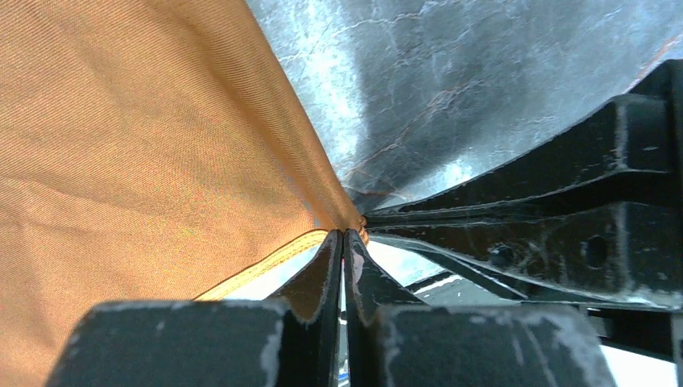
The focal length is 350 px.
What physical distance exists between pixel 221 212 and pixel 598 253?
13.7 cm

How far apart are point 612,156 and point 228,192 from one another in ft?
0.443

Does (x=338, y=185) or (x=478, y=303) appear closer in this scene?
(x=338, y=185)

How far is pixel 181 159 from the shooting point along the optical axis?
13.9 centimetres

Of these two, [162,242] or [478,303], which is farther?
[478,303]

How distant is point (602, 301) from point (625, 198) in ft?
0.093

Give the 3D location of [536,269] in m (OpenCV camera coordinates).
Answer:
(0.055, 0.022, 0.100)

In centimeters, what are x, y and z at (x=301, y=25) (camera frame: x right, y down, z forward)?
(-1.7, -6.2, 12.7)

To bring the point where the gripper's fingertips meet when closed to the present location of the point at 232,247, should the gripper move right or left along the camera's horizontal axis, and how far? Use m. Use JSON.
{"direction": "left", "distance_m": 0.053}

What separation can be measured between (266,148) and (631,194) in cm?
12.4

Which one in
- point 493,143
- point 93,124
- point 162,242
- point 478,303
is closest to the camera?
point 93,124

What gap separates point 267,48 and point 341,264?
8.1 cm

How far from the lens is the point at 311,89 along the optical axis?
14.1cm

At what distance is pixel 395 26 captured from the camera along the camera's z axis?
137mm

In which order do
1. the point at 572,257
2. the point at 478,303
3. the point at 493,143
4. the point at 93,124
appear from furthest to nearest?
the point at 478,303 > the point at 493,143 > the point at 93,124 > the point at 572,257

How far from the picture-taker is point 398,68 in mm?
147

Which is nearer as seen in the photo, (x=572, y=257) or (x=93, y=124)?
(x=572, y=257)

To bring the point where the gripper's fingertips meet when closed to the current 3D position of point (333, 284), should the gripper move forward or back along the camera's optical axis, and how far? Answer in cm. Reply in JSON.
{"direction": "back", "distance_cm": 6.0}

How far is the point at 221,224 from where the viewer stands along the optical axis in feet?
0.518

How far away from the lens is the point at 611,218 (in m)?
0.080

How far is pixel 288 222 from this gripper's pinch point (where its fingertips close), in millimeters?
33

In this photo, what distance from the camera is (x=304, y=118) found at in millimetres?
143

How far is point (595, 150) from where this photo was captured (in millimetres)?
89

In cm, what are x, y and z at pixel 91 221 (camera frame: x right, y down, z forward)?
(-10.4, 1.1, 14.1)

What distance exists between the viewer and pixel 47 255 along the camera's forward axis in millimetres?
142

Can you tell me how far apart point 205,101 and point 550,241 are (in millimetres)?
124

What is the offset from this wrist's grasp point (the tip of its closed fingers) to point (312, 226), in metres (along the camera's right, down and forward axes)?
(-0.015, -0.003, 0.024)
